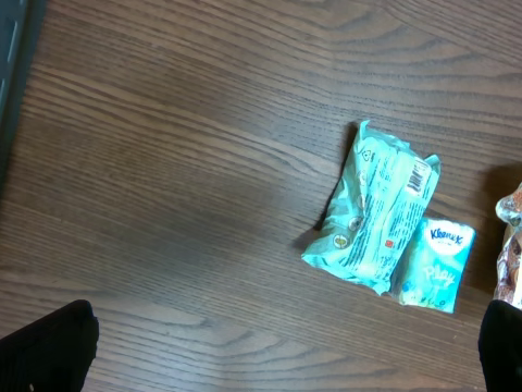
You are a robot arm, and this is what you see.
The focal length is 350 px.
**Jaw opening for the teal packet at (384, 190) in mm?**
69mm.

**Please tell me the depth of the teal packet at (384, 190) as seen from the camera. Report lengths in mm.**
274mm.

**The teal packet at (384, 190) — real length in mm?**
120mm.

